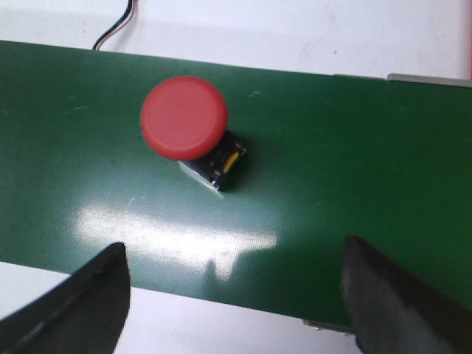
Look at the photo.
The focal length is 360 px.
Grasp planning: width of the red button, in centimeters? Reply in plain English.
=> Something like 3.6 centimeters.
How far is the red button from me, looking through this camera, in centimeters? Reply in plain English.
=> It's 15.1 centimeters away.
